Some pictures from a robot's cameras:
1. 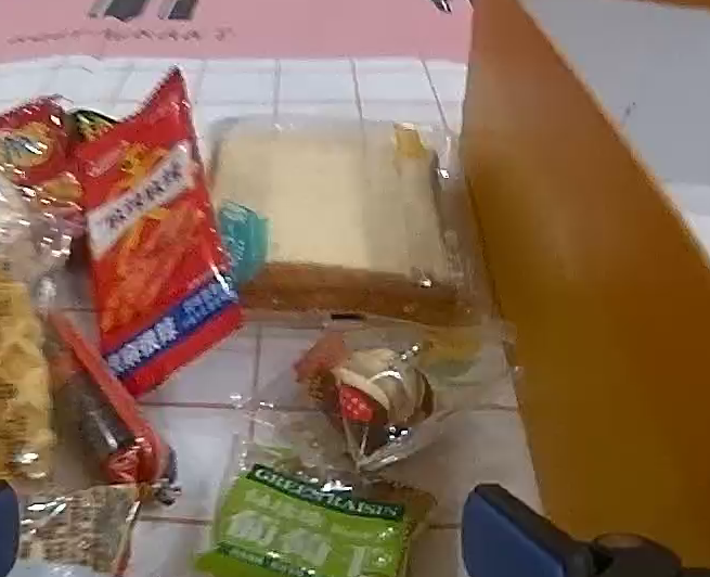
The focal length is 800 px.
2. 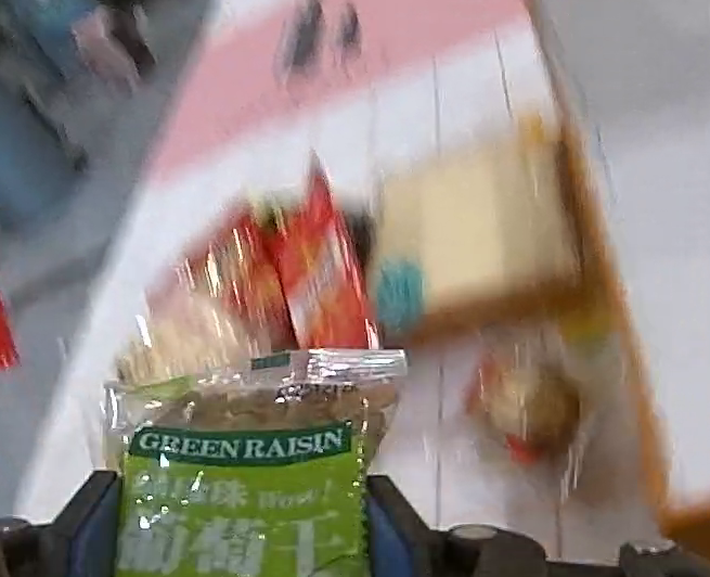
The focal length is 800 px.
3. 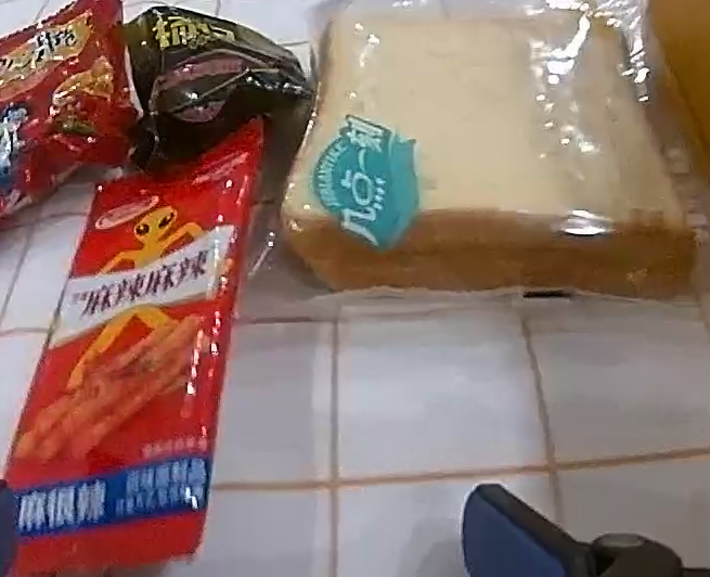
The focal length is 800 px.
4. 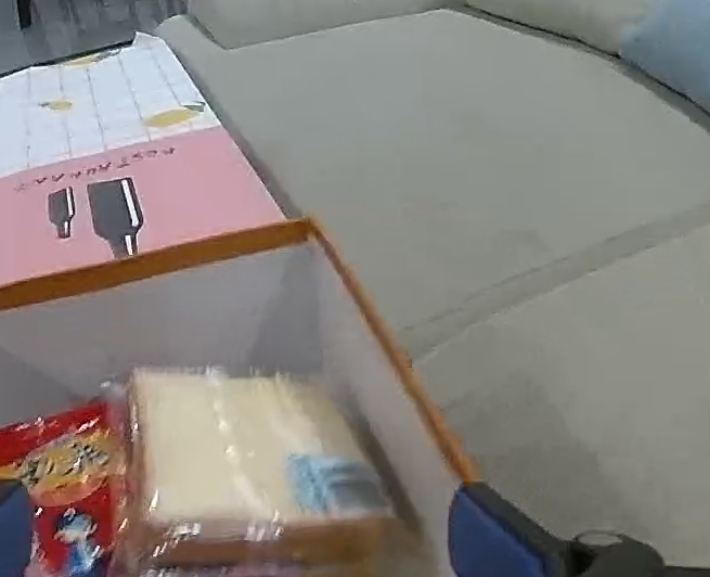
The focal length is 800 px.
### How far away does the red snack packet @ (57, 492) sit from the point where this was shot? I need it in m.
0.327

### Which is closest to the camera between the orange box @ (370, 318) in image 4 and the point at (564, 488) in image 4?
orange box @ (370, 318) in image 4

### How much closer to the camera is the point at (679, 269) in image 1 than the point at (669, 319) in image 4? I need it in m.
0.344

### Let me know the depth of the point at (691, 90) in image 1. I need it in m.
0.371

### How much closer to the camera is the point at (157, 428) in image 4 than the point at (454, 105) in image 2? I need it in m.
0.173

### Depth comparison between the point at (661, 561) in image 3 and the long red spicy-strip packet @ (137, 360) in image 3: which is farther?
long red spicy-strip packet @ (137, 360) in image 3

